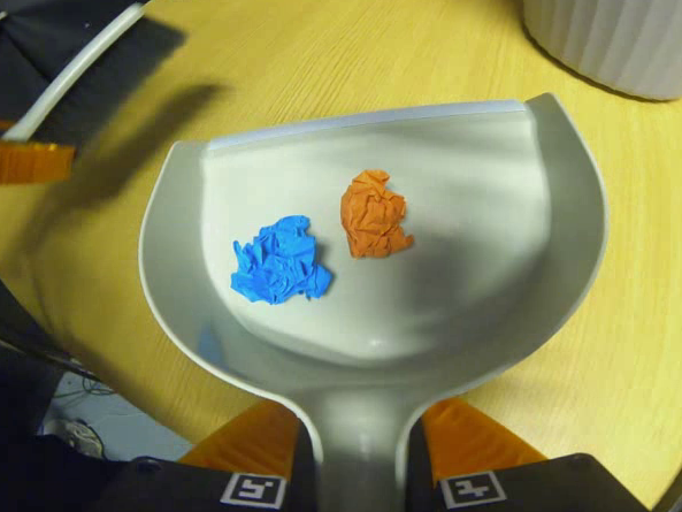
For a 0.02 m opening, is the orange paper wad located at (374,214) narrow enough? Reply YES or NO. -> NO
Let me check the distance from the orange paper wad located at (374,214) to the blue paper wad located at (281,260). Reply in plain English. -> It comes to 0.048 m.
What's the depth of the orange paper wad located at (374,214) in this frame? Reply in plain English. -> 0.163 m.
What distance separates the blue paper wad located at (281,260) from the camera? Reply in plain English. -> The blue paper wad located at (281,260) sits about 0.163 m away.
